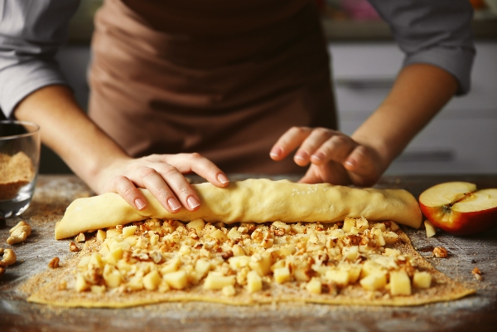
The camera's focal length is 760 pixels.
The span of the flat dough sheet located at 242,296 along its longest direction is 40.1 cm.
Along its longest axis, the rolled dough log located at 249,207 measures 37.8 cm.
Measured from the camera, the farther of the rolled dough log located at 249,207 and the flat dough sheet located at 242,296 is the rolled dough log.
